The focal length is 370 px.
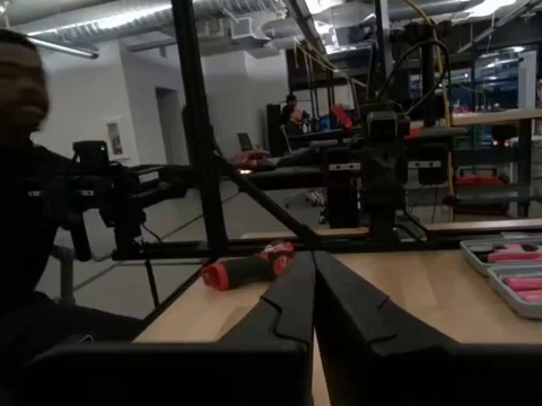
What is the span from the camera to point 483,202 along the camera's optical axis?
2.893 meters

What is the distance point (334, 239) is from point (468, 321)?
14.01 inches

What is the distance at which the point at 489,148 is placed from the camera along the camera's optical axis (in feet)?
9.870

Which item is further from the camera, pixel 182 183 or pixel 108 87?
pixel 108 87

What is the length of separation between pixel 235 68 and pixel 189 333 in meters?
4.682

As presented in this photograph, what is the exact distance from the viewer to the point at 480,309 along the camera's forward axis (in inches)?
19.10

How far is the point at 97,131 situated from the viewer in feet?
14.865

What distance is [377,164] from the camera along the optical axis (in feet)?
1.823

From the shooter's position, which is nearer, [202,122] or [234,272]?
[234,272]

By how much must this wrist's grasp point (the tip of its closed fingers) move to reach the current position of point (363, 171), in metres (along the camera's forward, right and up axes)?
(0.472, 0.133, 0.068)

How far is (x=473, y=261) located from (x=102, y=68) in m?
4.788

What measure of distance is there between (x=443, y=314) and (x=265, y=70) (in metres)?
4.713

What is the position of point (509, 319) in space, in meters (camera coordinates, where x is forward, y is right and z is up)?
(0.454, 0.301, -0.148)

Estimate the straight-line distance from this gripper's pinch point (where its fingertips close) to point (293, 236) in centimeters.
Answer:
74.7

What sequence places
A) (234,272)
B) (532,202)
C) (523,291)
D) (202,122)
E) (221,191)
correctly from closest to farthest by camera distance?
(523,291) < (234,272) < (202,122) < (221,191) < (532,202)

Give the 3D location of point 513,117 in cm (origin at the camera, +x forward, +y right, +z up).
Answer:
(232.7, 156.3, 55.0)

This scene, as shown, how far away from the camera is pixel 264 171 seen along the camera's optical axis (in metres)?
1.245

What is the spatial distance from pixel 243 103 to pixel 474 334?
468.8cm

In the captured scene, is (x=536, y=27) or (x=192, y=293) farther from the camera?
(x=536, y=27)

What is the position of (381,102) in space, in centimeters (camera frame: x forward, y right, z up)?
(62.8, 18.9, 17.4)

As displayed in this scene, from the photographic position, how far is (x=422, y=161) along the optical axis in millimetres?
574

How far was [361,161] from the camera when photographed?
1.907ft

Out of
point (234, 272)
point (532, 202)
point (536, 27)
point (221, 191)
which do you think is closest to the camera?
point (234, 272)

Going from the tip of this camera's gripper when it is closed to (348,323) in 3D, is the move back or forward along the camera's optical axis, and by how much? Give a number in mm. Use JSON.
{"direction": "back", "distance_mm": 42}

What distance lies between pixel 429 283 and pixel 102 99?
186.08 inches

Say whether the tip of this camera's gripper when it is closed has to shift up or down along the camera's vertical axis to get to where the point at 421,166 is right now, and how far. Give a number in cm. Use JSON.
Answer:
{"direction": "up", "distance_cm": 7.7}

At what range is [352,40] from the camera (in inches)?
185.15
